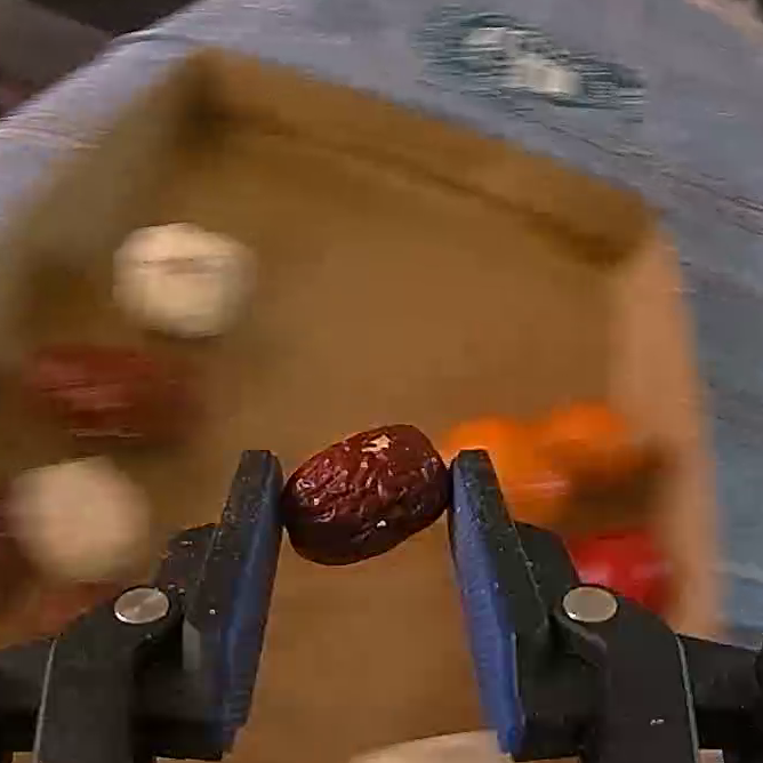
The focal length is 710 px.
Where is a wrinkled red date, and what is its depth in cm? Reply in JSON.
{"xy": [366, 509], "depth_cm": 10.5}
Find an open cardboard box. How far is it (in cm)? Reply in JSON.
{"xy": [656, 318], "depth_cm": 23.7}
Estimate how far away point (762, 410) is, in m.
0.262
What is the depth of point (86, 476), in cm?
15.2
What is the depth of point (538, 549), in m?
0.087
